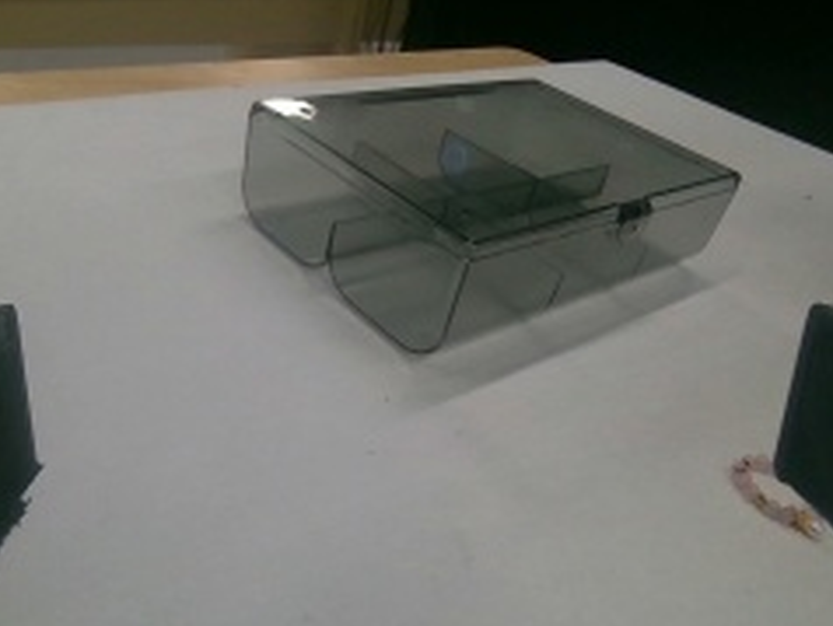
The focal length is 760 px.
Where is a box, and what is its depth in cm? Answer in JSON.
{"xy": [369, 197], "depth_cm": 25.7}
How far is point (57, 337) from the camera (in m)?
0.24
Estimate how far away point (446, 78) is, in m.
0.56
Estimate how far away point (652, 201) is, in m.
0.29
